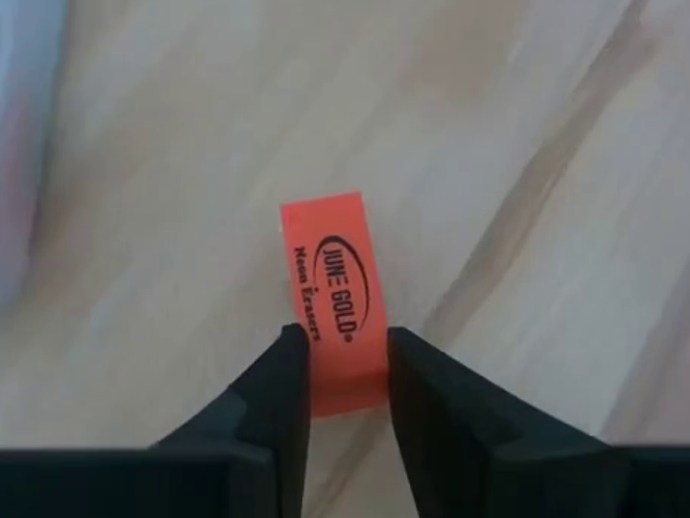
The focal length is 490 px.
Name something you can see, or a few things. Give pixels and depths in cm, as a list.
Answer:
- orange eraser (337, 301): 10.7 cm

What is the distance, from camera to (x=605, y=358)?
129 millimetres

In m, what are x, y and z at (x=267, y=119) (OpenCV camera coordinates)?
(-0.024, -0.043, 0.149)

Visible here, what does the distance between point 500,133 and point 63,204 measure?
0.13 m

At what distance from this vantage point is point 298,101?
0.15 metres

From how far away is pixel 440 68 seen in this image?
158mm

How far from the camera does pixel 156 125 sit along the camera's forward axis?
14.7 cm

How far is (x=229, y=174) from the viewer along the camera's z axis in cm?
14.2

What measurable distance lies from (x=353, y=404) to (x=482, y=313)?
47 millimetres

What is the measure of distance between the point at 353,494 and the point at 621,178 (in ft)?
0.38

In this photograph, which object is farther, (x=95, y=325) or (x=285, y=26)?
(x=285, y=26)

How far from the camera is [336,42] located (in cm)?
16.0

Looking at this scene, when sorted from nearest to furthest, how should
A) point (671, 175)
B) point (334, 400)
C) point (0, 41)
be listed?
point (334, 400) → point (0, 41) → point (671, 175)

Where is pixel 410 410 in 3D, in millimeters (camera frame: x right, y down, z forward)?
(12, 27, 88)

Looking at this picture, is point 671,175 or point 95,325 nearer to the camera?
point 95,325

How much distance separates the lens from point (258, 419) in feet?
0.21

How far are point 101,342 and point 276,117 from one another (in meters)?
0.08

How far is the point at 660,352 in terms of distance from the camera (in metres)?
0.13
